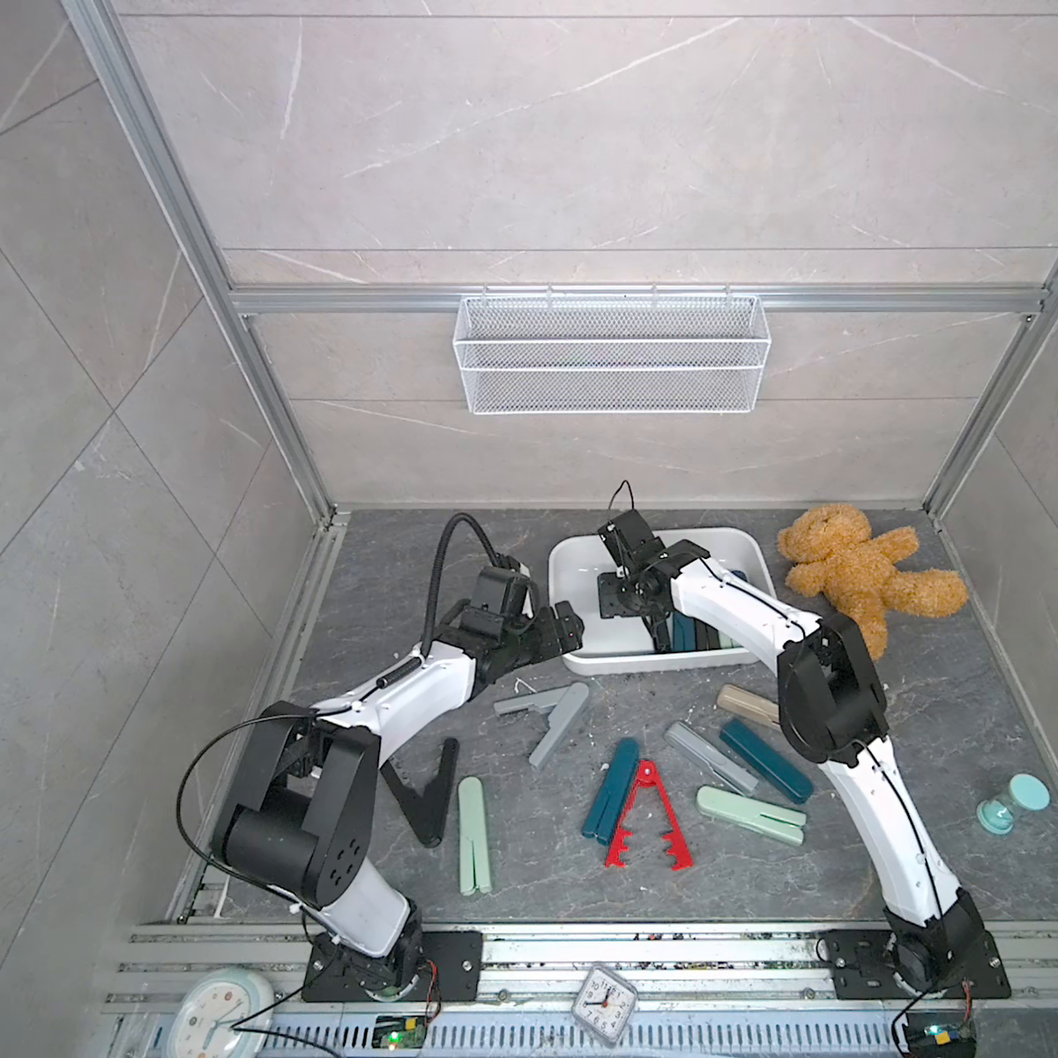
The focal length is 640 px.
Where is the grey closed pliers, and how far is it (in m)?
(733, 774), 0.865 m
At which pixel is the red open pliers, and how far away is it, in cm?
(646, 776), 87.5 cm
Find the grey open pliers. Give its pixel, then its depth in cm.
(568, 702), 95.3 cm
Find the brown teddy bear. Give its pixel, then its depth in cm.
(835, 552), 107.0 cm
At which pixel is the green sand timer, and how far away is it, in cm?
(1025, 791), 79.3 cm
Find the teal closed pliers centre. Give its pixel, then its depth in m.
(614, 797), 0.858 m
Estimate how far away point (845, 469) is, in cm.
121.1
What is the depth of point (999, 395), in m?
1.053
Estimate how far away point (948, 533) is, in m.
1.264
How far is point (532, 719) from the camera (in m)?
0.954
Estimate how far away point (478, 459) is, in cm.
118.0
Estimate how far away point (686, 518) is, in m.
1.221
